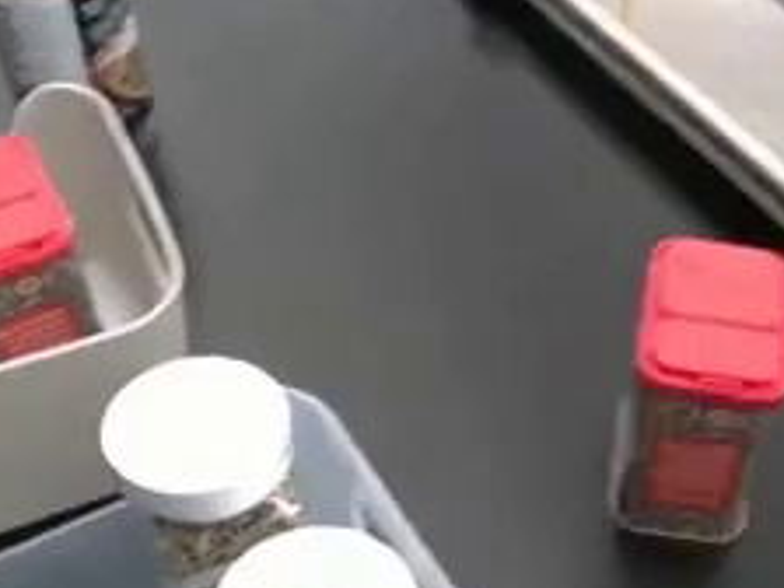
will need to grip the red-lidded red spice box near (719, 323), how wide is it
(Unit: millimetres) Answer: 43 millimetres
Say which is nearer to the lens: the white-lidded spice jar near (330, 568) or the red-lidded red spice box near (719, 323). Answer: the white-lidded spice jar
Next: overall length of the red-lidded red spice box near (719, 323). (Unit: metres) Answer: 0.099 metres
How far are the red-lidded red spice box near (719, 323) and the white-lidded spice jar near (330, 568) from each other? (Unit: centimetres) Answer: 15.6 centimetres
